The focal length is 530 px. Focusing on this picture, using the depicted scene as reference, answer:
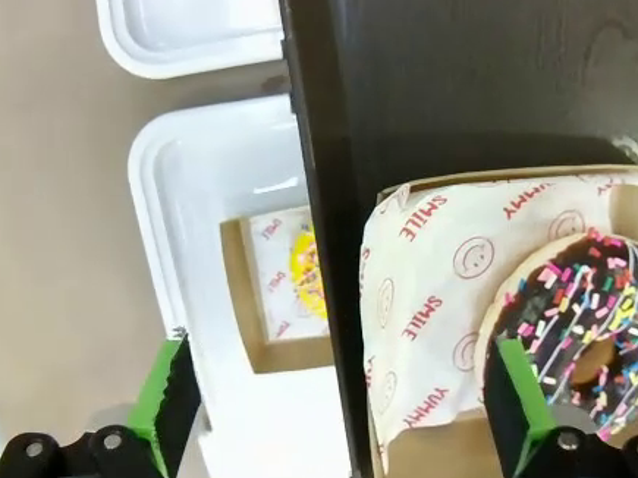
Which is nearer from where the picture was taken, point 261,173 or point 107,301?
point 261,173

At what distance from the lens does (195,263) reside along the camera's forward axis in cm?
41.4

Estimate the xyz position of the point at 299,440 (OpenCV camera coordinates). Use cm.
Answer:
(-1.8, 18.9, 47.4)

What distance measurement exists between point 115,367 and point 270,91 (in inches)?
11.17

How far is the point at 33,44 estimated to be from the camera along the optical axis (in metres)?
0.359

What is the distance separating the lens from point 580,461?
8.7 centimetres

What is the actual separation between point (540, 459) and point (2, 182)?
44.7 cm

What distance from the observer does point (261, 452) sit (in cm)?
47.8

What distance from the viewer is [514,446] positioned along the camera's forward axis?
107 millimetres

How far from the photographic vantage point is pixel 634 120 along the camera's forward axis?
0.222m

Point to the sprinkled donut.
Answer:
[594, 329]

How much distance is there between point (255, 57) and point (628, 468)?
33.2cm

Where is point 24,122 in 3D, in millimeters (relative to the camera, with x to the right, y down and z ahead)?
(-241, -92, 380)

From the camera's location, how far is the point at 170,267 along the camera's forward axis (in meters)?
0.400

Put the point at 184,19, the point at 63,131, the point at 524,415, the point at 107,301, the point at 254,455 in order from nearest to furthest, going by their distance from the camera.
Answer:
1. the point at 524,415
2. the point at 184,19
3. the point at 63,131
4. the point at 107,301
5. the point at 254,455

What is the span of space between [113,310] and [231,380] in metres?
0.119

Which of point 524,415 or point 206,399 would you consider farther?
point 206,399

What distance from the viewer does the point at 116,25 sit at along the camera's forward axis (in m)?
0.338
